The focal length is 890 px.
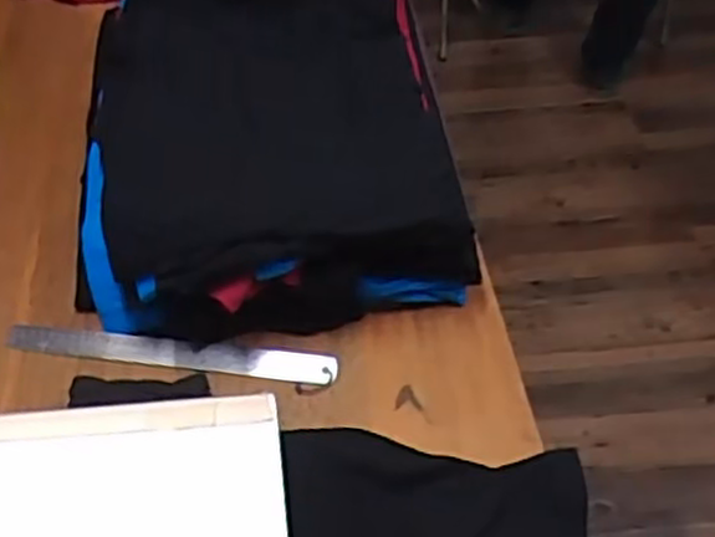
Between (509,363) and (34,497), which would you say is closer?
(34,497)

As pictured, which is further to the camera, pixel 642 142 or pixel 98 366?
pixel 642 142

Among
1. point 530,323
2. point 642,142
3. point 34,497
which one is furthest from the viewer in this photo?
point 642,142

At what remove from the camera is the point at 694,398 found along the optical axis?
1754 millimetres

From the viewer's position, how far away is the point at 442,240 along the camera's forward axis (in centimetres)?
83.2

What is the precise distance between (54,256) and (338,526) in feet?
1.411

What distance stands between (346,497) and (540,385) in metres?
1.108

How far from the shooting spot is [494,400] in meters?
0.831

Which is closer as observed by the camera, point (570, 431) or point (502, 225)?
point (570, 431)

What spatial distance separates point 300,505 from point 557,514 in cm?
21.0

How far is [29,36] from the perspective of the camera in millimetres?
1169

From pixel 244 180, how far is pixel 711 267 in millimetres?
1462

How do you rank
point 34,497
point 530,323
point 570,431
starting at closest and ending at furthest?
point 34,497 → point 570,431 → point 530,323

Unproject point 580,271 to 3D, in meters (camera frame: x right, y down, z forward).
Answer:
(0.477, 0.006, 1.967)

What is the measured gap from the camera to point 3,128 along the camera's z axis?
41.52 inches

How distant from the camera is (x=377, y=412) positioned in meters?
0.822

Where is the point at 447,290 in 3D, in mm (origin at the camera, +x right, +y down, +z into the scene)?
(87, 21, 886)

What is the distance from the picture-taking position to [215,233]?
78.0 cm

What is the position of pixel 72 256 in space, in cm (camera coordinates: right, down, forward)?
(-29.7, -1.2, 90.8)

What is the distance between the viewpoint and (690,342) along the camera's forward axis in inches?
72.79

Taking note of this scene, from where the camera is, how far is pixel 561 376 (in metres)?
1.778

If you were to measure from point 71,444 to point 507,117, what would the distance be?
1.799 metres

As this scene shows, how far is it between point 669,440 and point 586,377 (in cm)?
18.8
